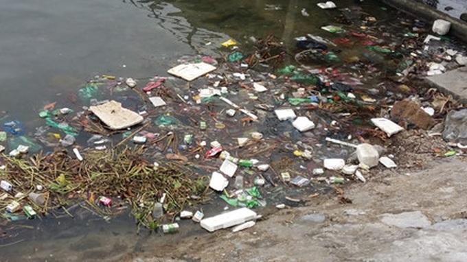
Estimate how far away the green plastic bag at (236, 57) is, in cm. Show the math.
Edge pixels: (227, 57), (243, 57)
Real size ≈ 22.7 cm
Size in the image = 243 - 227 = 16 px
Focal length ≈ 480 px
Distance from the camera = focal length × real size / size in the image = 480 × 22.7 / 16 = 681.0 cm
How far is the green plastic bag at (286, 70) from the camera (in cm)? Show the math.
Edge pixels: (277, 72), (296, 67)
Real size ≈ 26.8 cm
Size in the image = √((296 - 277)² + (72 - 67)²) = 20 px
Distance from the camera = focal length × real size / size in the image = 480 × 26.8 / 20 = 643.2 cm
